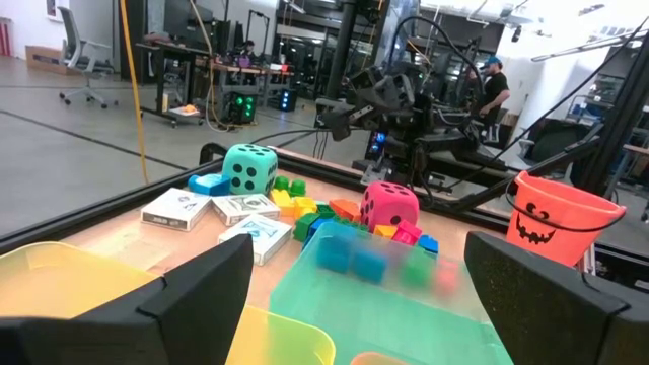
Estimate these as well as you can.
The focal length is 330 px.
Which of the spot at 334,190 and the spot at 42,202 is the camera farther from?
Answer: The spot at 42,202 is further away.
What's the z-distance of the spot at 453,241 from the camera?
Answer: It's roughly 0.606 m from the lens.
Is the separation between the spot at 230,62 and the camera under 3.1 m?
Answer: nope
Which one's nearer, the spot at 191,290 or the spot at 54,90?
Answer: The spot at 191,290, it seems.
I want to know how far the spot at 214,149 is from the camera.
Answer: About 0.736 m from the camera.
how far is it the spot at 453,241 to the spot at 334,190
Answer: That's roughly 0.269 m.
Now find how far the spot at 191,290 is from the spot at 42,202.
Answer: My estimate is 2.555 m.
